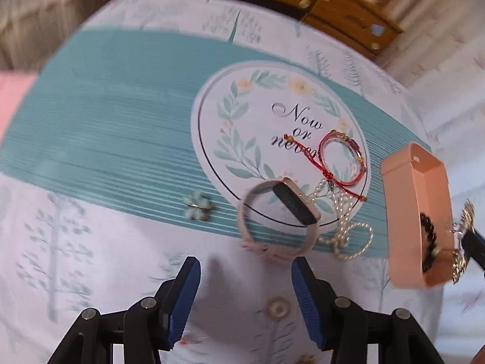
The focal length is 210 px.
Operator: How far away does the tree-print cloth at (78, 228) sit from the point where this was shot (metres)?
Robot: Roughly 0.127 m from the viewpoint.
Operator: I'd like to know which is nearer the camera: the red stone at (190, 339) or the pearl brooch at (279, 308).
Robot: That would be the red stone.
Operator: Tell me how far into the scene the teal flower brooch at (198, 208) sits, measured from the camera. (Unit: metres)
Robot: Roughly 0.159 m.
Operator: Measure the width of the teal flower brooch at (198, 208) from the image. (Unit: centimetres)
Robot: Around 2.4 cm, I'd say.
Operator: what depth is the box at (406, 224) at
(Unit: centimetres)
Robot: 18.5 cm, roughly.
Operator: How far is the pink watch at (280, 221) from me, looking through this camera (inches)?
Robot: It's roughly 6.9 in from the lens.
